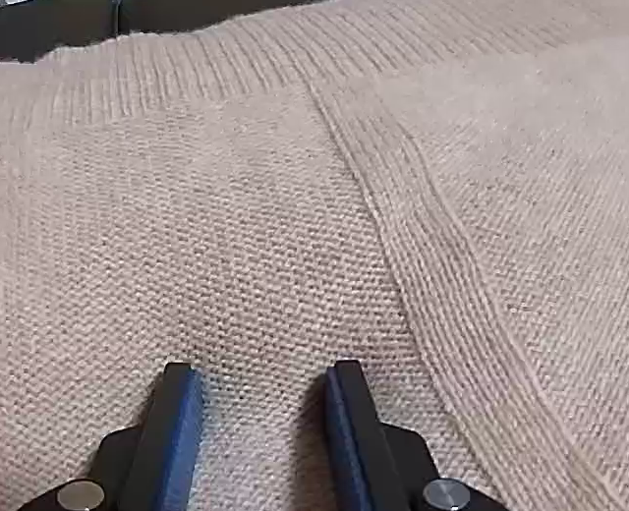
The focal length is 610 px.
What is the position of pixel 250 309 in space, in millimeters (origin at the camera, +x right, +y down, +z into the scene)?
(-13, 11, 122)

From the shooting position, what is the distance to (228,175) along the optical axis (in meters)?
0.146

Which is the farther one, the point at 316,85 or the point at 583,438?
the point at 316,85

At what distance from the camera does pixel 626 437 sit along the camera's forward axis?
0.327 feet

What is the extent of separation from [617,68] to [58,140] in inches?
7.14

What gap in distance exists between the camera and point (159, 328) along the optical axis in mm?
118

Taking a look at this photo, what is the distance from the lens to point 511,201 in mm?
138

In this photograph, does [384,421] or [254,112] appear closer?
[384,421]

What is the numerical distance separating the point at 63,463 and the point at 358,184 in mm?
89

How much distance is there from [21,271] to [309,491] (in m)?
0.078

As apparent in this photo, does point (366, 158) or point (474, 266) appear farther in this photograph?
point (366, 158)

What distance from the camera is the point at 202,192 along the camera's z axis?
143 millimetres

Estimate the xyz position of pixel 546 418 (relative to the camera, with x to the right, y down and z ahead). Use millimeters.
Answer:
(43, 30, 104)

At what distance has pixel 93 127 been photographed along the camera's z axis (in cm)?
16.1

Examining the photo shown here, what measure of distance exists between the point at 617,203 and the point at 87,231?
0.422 ft

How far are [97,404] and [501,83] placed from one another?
0.464ft

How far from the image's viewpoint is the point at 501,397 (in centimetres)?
10.8

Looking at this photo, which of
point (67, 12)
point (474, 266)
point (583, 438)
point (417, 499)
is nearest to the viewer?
point (417, 499)

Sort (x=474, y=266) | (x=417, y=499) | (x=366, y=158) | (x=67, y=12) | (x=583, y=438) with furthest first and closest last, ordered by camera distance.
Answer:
(x=67, y=12), (x=366, y=158), (x=474, y=266), (x=583, y=438), (x=417, y=499)

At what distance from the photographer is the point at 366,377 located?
11.3 cm

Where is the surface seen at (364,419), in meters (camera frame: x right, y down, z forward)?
(0.008, 0.026, 0.094)

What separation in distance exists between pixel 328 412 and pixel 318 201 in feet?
0.172

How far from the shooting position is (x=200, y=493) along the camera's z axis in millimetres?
100
